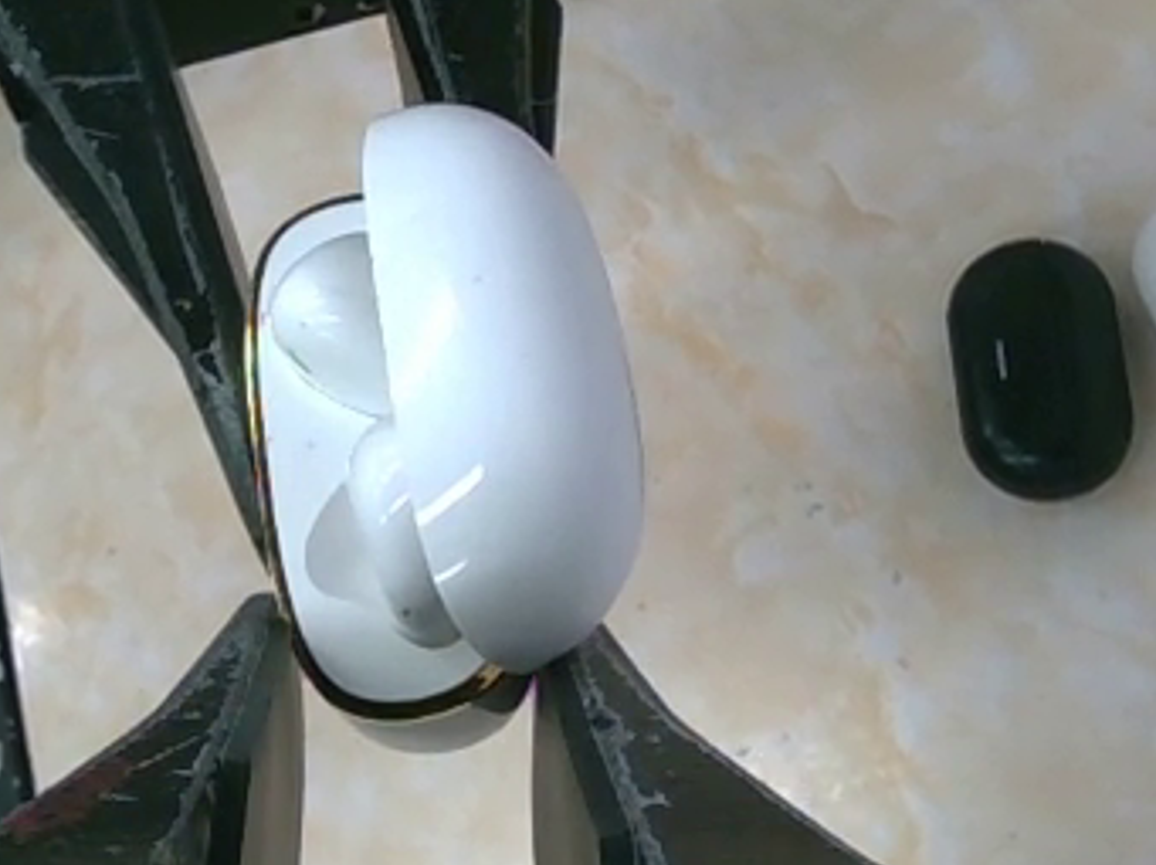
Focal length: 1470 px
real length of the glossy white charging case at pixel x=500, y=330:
5.4 centimeters.
